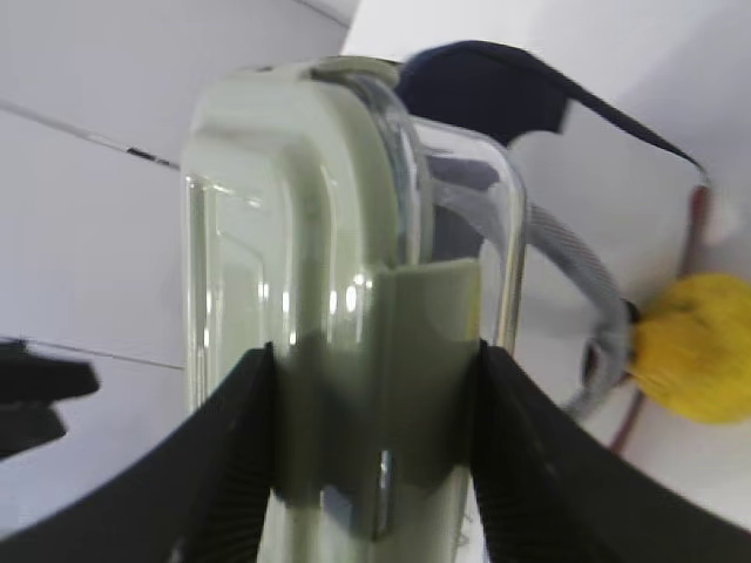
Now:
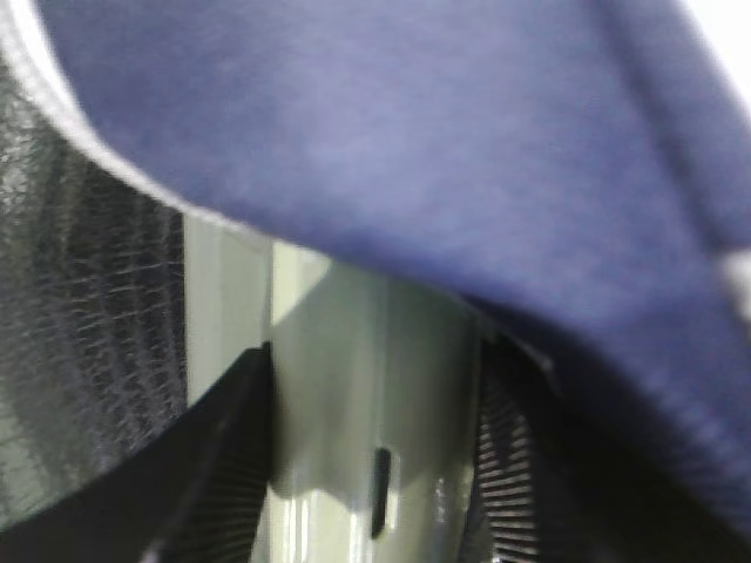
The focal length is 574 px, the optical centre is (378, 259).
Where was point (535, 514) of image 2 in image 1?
on the gripper
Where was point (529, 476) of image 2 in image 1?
on the gripper
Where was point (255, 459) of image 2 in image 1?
on the gripper
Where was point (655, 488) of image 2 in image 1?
on the gripper
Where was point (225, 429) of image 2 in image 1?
on the gripper
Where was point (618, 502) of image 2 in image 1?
on the gripper
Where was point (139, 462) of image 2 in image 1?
on the gripper
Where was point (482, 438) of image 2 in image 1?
on the gripper
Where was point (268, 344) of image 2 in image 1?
on the gripper
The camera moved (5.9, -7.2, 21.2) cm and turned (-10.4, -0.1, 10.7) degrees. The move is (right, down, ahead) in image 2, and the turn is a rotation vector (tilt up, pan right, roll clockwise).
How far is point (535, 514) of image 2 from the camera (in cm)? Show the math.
Same point in image 1: it moves with the camera, so can't triangulate
Estimated depth ≈ 7.5 cm
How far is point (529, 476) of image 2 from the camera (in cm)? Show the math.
Same point in image 1: it moves with the camera, so can't triangulate
Estimated depth ≈ 7.8 cm
